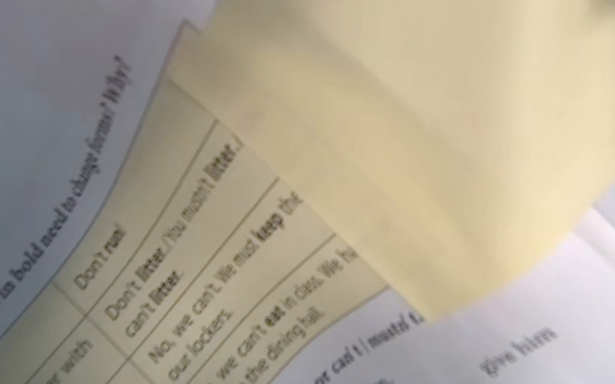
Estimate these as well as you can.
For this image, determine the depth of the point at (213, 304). Approx. 10.5 centimeters.
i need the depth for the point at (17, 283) Approx. 11.5 centimeters.
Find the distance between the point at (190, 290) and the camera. Approx. 10.6 centimeters.
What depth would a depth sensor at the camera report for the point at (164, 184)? Approx. 10.5 centimeters.
